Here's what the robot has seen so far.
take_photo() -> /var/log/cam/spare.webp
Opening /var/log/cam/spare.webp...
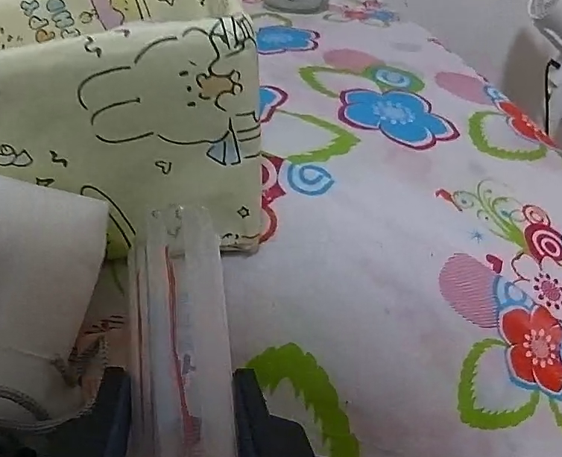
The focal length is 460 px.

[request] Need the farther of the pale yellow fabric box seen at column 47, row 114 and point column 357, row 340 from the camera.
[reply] point column 357, row 340
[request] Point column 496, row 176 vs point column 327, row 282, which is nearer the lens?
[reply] point column 327, row 282
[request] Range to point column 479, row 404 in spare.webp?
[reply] about 14.3 centimetres
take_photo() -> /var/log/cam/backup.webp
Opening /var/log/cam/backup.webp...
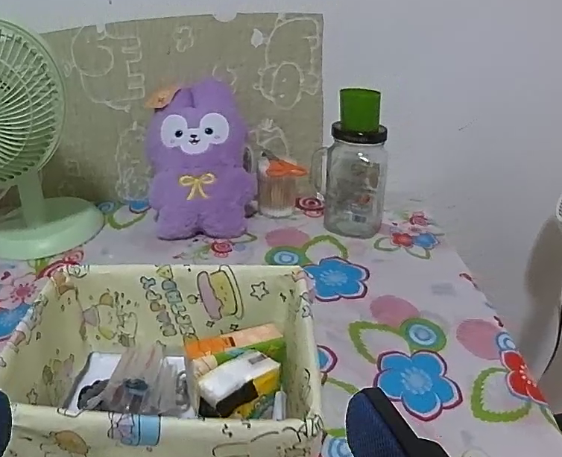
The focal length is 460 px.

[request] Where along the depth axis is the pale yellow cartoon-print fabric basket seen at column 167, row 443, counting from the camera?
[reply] about 21.0 centimetres
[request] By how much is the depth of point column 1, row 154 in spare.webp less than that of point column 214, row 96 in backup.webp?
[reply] 48.3 centimetres
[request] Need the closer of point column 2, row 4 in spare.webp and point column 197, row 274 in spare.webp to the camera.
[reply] point column 197, row 274 in spare.webp
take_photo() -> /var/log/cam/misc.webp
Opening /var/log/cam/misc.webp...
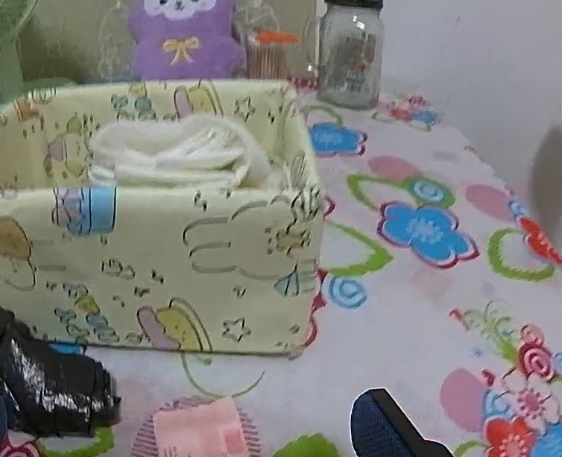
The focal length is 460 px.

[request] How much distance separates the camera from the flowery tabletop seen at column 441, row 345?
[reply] about 24.8 centimetres
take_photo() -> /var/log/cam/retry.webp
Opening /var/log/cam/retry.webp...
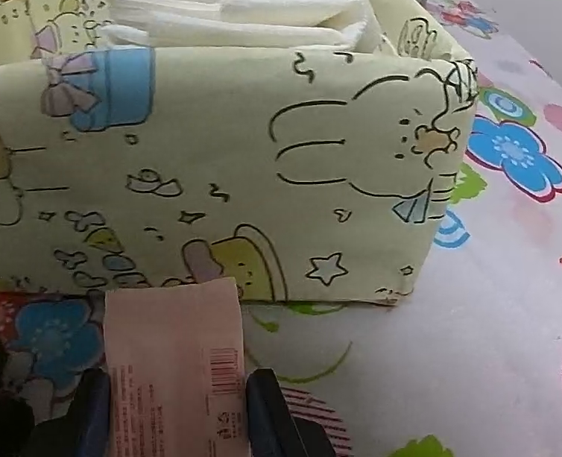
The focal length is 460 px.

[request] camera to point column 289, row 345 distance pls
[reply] about 15.7 centimetres
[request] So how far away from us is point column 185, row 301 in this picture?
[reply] about 12.5 centimetres
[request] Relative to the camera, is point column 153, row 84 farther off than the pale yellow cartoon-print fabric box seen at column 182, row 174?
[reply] no
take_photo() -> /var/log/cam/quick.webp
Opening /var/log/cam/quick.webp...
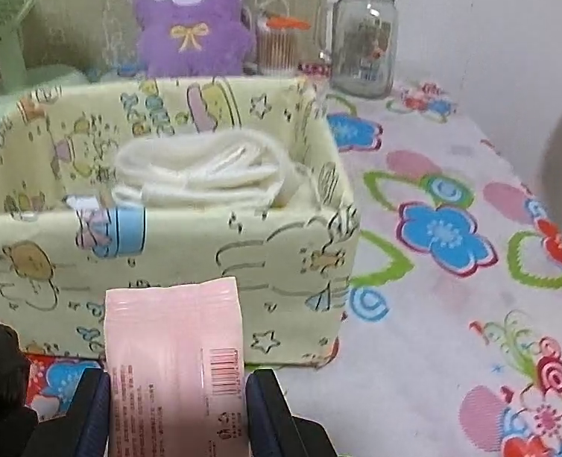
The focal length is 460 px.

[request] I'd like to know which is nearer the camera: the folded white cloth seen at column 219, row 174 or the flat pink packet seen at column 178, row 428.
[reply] the flat pink packet
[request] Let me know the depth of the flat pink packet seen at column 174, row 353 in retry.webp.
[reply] about 11.7 centimetres
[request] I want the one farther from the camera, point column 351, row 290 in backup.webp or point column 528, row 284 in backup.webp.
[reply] point column 528, row 284 in backup.webp
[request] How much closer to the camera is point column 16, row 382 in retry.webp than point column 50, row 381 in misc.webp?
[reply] 4.2 centimetres
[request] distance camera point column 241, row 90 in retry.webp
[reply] about 9.8 centimetres
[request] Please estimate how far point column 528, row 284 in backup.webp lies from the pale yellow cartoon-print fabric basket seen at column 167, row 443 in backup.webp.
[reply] about 85.2 centimetres
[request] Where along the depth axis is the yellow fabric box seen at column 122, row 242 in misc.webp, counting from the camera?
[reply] about 18.2 centimetres
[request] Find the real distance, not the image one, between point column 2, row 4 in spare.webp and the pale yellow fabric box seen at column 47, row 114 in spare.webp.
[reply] about 16.4 centimetres
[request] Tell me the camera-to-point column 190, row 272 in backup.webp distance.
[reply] about 34.0 centimetres
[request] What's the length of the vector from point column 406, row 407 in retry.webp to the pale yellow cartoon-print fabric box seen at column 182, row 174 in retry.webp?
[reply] about 10.5 centimetres
